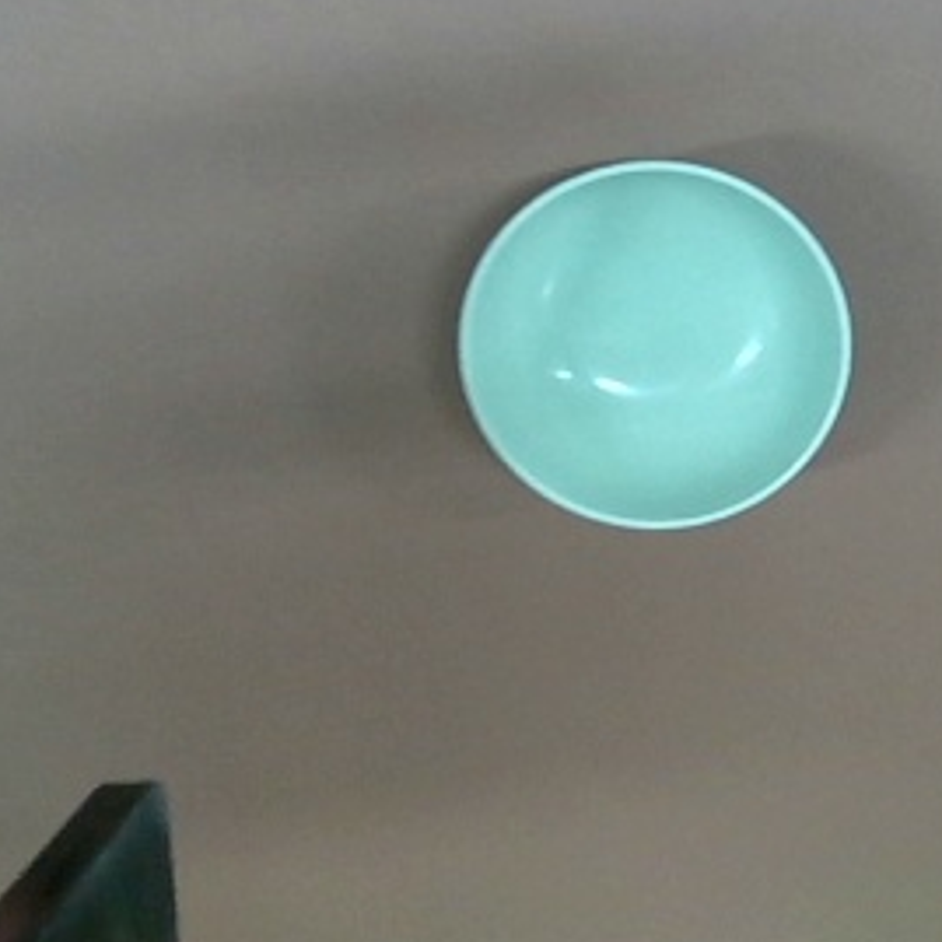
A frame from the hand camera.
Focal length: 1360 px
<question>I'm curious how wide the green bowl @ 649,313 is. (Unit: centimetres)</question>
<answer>14.0</answer>
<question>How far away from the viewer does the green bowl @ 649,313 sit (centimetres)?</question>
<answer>51.4</answer>
